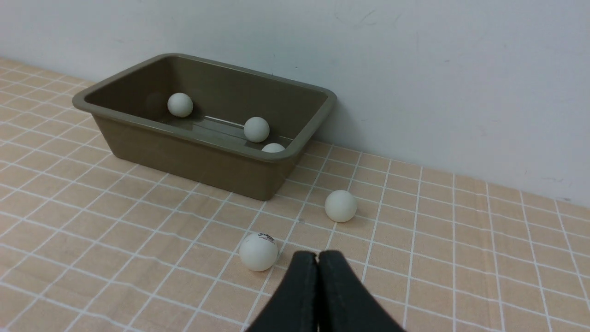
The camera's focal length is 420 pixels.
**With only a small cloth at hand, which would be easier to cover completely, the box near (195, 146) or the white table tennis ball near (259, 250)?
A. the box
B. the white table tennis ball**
B. the white table tennis ball

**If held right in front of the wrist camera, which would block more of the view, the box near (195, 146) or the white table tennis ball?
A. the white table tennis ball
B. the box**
B. the box

